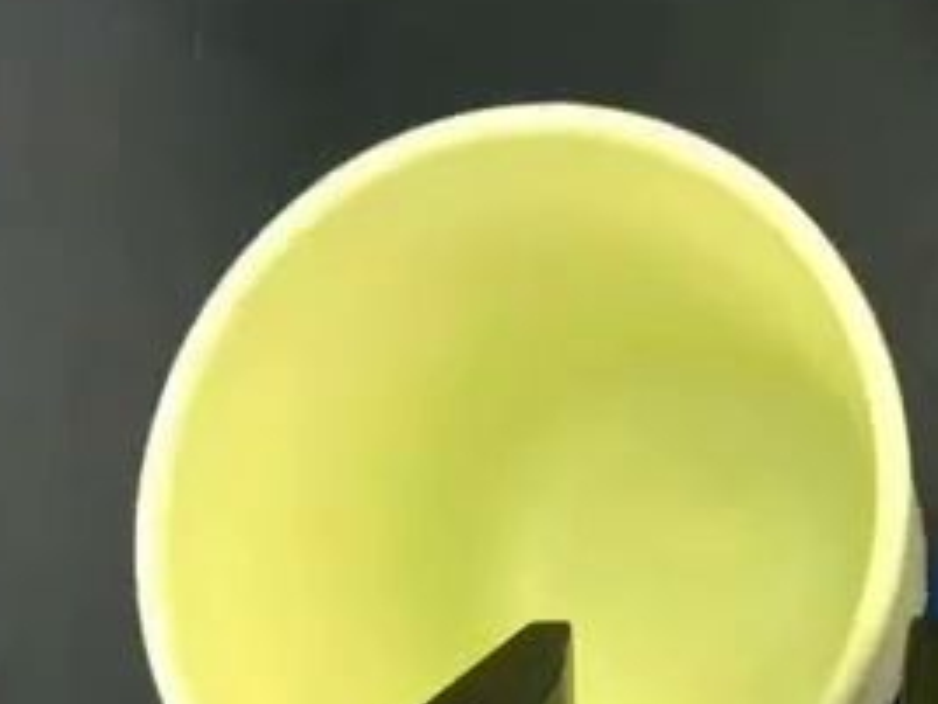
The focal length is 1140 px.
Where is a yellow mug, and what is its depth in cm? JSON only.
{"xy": [519, 502], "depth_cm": 17.5}
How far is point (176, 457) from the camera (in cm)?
12.6
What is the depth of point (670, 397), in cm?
17.0
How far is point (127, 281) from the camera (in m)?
0.26
